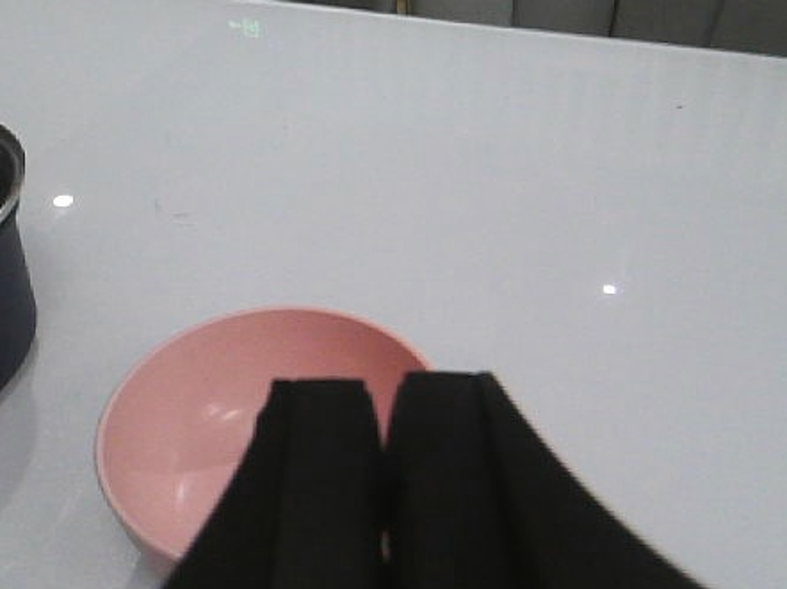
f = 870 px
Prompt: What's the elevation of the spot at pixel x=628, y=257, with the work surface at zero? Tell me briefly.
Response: It's 0.0 in up.

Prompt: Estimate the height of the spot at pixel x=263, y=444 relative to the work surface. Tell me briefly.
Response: It's 9.1 in up.

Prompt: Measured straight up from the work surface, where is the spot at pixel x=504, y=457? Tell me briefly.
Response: It's 9.2 in up.

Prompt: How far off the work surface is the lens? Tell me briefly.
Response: The camera is at 12.1 in.

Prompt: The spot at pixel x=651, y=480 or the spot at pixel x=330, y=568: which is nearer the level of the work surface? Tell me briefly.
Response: The spot at pixel x=651, y=480 is lower.

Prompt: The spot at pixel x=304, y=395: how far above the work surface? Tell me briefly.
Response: It's 9.0 in up.

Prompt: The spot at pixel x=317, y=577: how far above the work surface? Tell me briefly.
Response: It's 9.4 in up.

